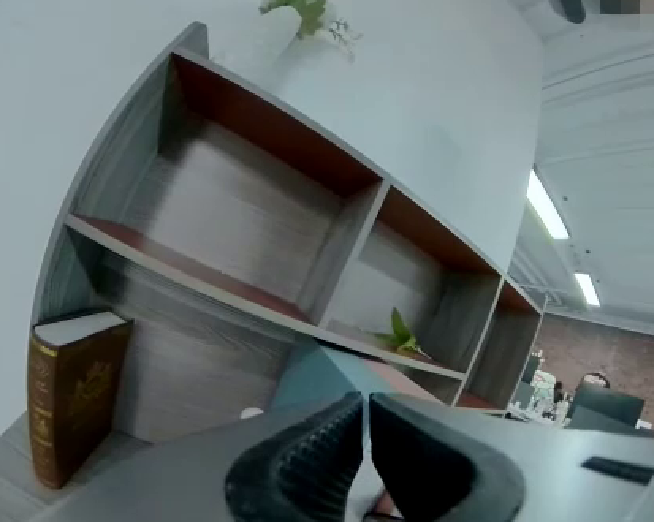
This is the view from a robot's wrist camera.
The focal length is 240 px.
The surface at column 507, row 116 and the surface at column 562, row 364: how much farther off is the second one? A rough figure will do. Around 229 cm
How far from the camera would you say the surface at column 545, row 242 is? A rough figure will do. Around 238 cm
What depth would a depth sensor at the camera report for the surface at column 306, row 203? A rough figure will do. Around 39 cm
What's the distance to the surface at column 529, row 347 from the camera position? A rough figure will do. Around 45 cm
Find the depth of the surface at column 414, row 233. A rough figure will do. Around 41 cm
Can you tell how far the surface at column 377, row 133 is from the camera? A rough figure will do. Around 44 cm
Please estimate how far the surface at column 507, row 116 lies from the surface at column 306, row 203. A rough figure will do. Around 75 cm
